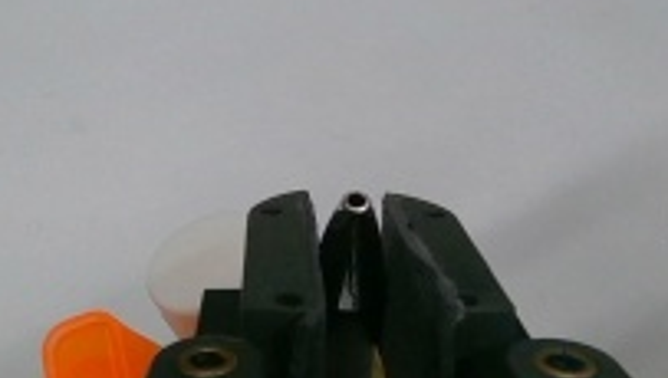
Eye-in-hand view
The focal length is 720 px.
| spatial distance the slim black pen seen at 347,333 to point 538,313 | 0.191 m. |
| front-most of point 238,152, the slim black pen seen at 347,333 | The slim black pen seen at 347,333. |
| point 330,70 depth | 0.339 m. |
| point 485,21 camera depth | 0.394 m. |
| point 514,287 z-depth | 0.289 m. |
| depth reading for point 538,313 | 0.284 m. |
